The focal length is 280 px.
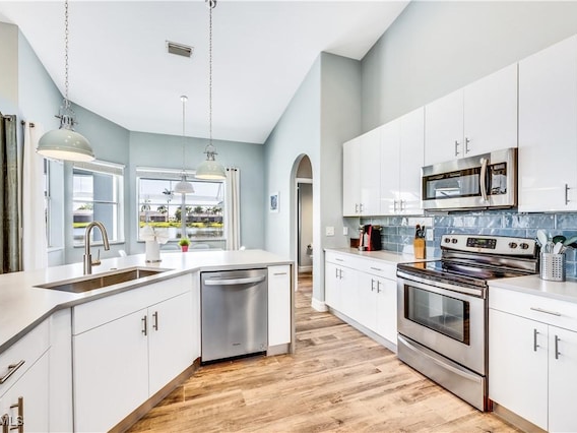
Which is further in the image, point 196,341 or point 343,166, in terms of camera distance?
point 343,166

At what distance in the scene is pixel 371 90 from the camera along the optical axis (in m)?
4.03

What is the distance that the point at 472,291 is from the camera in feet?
6.59

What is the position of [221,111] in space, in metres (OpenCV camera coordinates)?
(-1.26, -1.97, 5.19)

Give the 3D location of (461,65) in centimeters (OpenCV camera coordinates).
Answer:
(174, -152, 289)

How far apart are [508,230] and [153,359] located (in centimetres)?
293

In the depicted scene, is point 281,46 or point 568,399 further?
point 281,46

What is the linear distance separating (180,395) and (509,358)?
2.26m

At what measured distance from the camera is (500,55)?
8.35ft

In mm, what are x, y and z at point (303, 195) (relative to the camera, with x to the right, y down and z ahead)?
(332, -491, 6608)

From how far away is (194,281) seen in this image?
7.61 feet

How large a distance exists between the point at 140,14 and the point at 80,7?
22.7 inches

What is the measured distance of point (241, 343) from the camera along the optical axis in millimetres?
2520

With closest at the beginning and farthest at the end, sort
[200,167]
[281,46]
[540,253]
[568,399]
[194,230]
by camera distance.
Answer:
[568,399] < [540,253] < [200,167] < [281,46] < [194,230]

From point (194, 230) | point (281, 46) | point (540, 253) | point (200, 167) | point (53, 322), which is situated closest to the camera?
point (53, 322)

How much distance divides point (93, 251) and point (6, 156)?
2637mm

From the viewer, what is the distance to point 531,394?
173cm

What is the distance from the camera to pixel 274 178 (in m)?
5.92

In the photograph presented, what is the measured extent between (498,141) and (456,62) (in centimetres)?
127

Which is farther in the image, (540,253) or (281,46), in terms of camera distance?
(281,46)

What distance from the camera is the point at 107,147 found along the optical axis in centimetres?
518

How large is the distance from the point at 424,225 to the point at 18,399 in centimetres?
340

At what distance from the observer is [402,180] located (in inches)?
121
